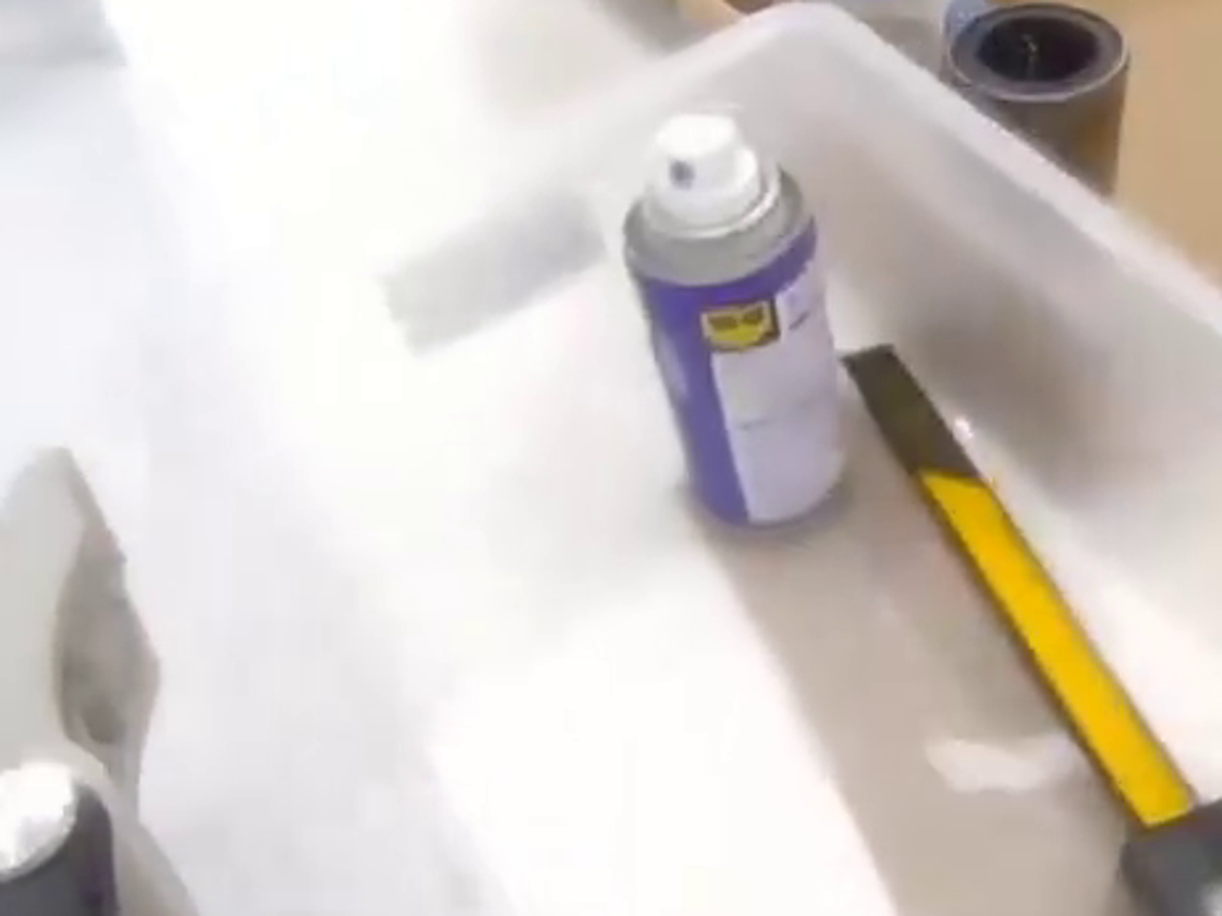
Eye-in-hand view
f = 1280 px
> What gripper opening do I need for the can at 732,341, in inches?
1.6in
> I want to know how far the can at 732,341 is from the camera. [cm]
28.6cm
